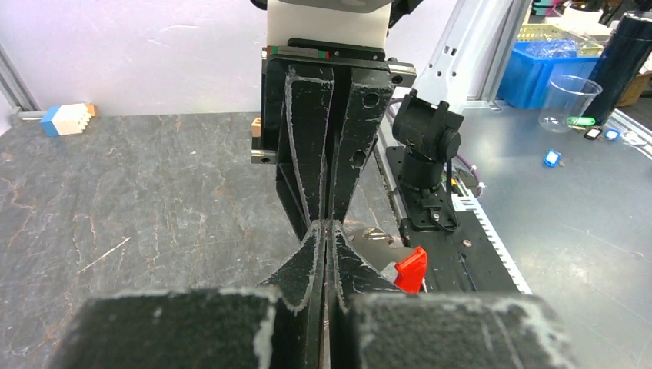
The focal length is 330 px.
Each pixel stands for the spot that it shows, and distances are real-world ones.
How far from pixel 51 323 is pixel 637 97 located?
363.6cm

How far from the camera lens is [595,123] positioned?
0.684 metres

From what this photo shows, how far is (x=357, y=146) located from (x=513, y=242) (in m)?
0.378

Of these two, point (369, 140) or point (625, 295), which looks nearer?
point (369, 140)

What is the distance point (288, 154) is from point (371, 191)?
1.122 ft

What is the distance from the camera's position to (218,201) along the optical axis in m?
0.503

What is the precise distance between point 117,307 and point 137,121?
75.7 centimetres

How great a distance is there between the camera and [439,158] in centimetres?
45.4

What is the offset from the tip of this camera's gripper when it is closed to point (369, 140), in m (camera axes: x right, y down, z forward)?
(0.022, -0.042, 0.024)

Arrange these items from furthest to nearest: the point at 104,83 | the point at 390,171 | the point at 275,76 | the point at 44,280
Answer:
the point at 104,83
the point at 390,171
the point at 44,280
the point at 275,76

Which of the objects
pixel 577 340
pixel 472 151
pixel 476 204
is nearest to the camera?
pixel 577 340

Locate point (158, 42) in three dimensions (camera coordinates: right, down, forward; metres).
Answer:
(-0.340, -0.282, 0.651)

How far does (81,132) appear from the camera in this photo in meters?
0.639

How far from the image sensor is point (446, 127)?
42.8 centimetres

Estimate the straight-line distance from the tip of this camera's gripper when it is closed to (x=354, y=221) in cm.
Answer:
33.3

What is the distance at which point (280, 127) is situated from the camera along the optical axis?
185 millimetres

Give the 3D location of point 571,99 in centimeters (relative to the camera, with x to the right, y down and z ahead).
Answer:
(46.0, -16.5, 63.0)

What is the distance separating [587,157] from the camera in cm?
61.1

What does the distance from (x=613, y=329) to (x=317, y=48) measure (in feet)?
1.436

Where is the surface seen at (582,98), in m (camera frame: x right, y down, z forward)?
(0.472, -0.165, 0.619)

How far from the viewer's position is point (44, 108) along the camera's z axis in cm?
71.6

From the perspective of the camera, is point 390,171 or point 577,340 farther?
point 390,171

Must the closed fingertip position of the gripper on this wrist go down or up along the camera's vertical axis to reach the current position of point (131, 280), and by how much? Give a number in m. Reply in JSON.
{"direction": "down", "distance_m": 0.095}

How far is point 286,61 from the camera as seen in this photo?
0.150 metres

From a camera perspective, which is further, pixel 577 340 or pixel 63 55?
pixel 63 55

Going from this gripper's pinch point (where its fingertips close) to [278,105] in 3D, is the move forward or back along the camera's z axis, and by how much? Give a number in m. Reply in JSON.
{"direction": "forward", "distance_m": 0.024}

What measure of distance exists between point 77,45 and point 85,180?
0.301 m
